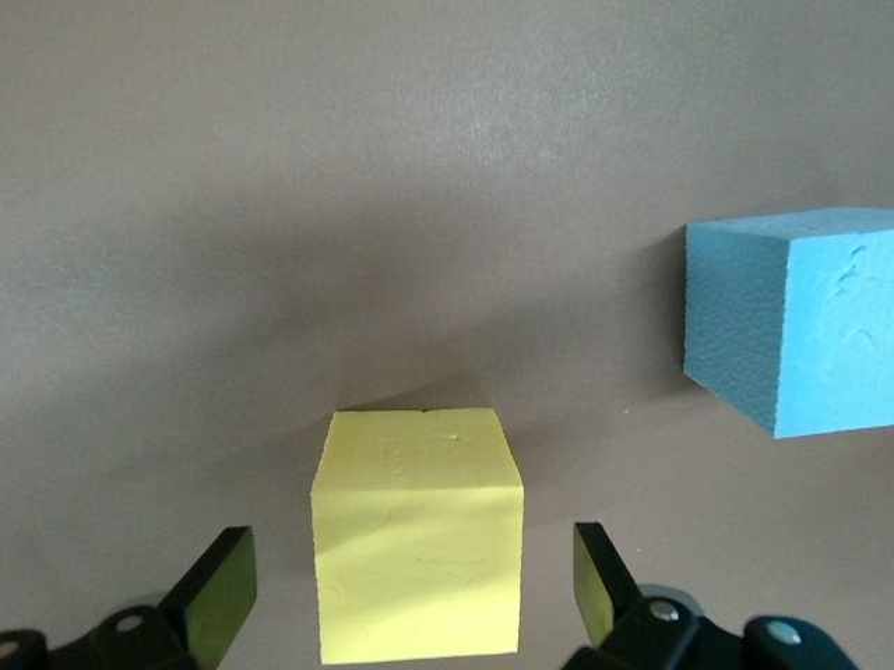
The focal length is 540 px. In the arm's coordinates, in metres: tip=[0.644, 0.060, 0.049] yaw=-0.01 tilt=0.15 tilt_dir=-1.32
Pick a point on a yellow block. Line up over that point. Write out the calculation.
Yellow block: pixel (416, 496)
Going straight down, the gripper lands at: (414, 533)
Offset right in the picture ≈ 0.001 m
Offset up in the picture ≈ 0.017 m
Picture right, in the arm's axes = (cos(yaw), sin(yaw)) = (cos(-0.01), sin(-0.01)) = (1.000, -0.010)
Picture up, in the arm's axes = (-sin(yaw), cos(yaw)) = (0.010, 1.000)
Move = offset right × picture right + offset up × picture up = 0.001 × (1.000, -0.010) + 0.017 × (0.010, 1.000) = (0.001, 0.017) m
New position = tip + move = (0.644, 0.060) + (0.001, 0.017) = (0.645, 0.077) m
Distance to move = √(0.001² + 0.017²) = 0.017 m
Lined up already (within 0.02 m)? 0.017 < 0.02, so yes
